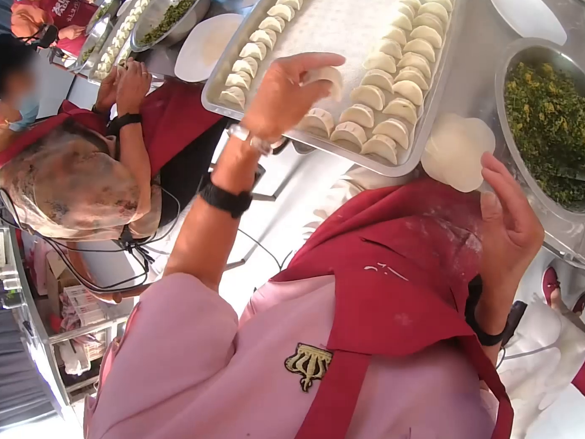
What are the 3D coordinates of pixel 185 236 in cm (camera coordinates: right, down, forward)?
(-12.1, 2.0, 27.3)

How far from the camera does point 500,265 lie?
0.183 metres

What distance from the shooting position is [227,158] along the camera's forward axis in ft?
0.831

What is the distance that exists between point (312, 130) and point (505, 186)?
28.2 cm

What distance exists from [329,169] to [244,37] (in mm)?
569

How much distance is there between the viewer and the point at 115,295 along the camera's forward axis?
1.658ft

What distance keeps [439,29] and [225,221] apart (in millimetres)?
457

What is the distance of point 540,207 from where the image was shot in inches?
10.49

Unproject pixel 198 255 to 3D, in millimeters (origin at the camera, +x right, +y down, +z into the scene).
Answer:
(-107, 42, 279)

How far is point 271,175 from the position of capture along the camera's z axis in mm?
1088

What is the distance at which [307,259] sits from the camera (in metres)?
0.391

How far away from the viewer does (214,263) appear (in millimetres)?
296

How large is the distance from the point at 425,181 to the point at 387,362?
1.193ft

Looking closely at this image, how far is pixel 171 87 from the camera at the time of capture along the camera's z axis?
65.8cm

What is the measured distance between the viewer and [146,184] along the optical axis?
1.649 ft

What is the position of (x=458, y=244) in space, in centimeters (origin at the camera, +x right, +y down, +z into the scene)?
(29.1, 4.8, 38.6)

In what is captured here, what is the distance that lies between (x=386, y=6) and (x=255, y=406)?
2.016 feet
